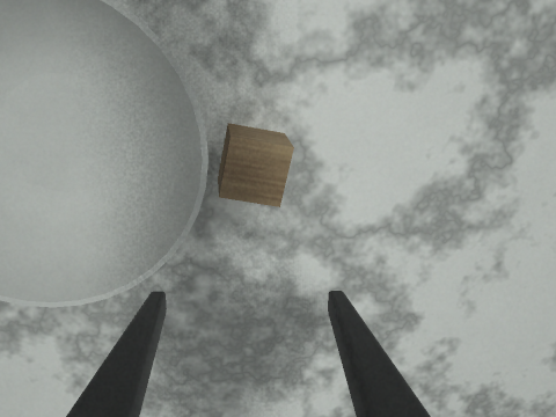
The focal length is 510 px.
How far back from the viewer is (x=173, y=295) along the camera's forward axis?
0.32 meters

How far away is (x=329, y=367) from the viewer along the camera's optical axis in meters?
0.35

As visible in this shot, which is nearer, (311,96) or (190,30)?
(190,30)

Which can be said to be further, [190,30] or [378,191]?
[378,191]

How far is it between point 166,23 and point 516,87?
7.82 inches

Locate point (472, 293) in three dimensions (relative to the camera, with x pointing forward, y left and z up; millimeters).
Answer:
(347, -128, -57)

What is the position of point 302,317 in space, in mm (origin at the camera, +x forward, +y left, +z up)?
(337, -16, -72)

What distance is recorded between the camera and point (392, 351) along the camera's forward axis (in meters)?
0.36

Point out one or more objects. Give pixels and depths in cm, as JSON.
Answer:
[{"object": "bowl", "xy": [34, 145], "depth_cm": 26.9}, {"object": "cube", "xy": [254, 165], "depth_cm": 26.0}]

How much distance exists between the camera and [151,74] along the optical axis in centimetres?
24.5

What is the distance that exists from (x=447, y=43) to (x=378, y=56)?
39mm

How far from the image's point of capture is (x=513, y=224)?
1.088 feet

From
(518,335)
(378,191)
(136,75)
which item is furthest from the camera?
(518,335)

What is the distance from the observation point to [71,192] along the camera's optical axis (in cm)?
28.1

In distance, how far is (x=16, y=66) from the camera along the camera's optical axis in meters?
0.25

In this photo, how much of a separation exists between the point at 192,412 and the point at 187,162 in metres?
0.20

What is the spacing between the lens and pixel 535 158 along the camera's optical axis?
1.039ft

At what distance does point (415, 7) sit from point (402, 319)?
7.68 inches
